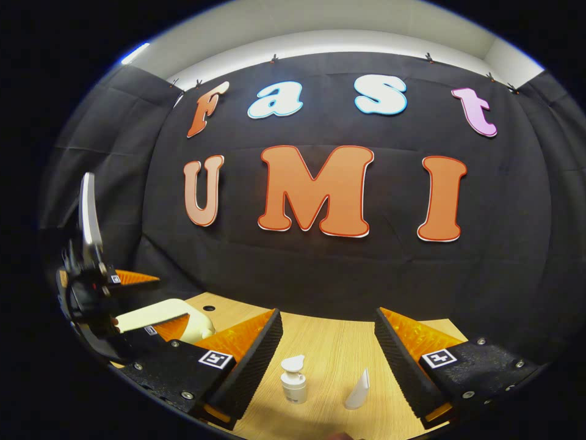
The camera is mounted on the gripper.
closest to cam between the spot at (x=384, y=320) and the spot at (x=342, y=323)?
Answer:
spot at (x=384, y=320)
closest to cam between the spot at (x=373, y=216) and the spot at (x=223, y=355)?
Answer:
spot at (x=223, y=355)
closest to cam between the spot at (x=428, y=129) and the spot at (x=351, y=315)?
Answer:
spot at (x=428, y=129)
Estimate the real-world distance between the spot at (x=223, y=355) and the spot at (x=217, y=164). (Unit: cm) Leave out the unit.
Answer:
74.7
Determine whether the spot at (x=217, y=164) is located at a distance greater than 50 cm from the camera. Return a boolean.
Answer:
true
